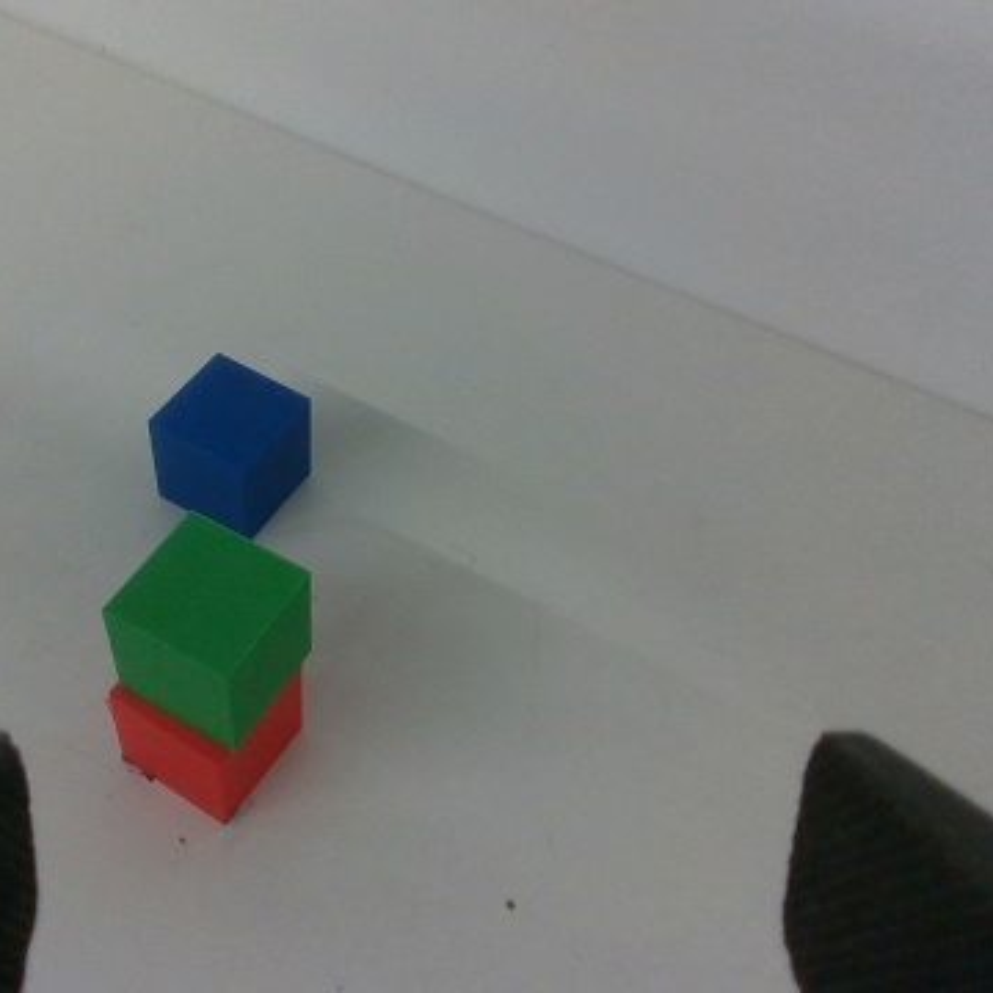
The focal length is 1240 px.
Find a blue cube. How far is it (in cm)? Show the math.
Position in the image: (230, 426)
Edge pixels: (161, 410), (302, 480)
Apparent size = √((302 − 161)² + (480 − 410)²) = 157 px
Real size ≈ 7.2 cm
Depth = focal length × real size ÷ apparent size = 1240 × 7.2 ÷ 157 = 56.9 cm
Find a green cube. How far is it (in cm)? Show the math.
Position in the image: (208, 616)
Edge pixels: (159, 708), (257, 545)
Apparent size = √((257 − 159)² + (708 − 545)²) = 190 px
Real size ≈ 6.7 cm
Depth = focal length × real size ÷ apparent size = 1240 × 6.7 ÷ 190 = 43.7 cm
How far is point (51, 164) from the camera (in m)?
0.712
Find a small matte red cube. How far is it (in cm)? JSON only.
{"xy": [213, 773], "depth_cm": 43.7}
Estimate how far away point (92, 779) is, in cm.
47.1
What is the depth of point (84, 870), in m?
0.448
